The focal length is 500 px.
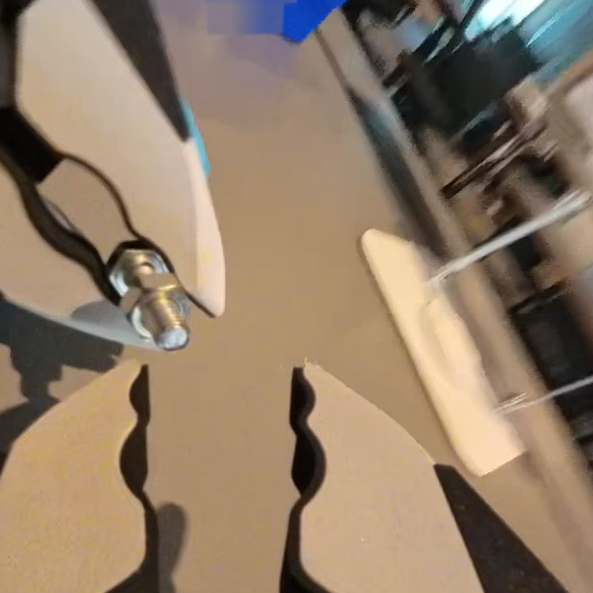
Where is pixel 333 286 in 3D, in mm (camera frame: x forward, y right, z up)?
(373, 21, 0)

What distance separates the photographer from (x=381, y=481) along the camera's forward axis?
3.47 inches

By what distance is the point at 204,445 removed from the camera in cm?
19.6

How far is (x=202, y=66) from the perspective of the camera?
40.6cm

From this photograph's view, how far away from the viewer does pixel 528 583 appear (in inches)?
2.80

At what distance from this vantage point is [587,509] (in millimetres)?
561

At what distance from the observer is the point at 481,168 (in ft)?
13.76

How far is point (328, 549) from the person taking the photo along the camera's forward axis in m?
0.07

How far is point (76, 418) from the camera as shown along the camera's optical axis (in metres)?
0.09

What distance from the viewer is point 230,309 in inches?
10.43
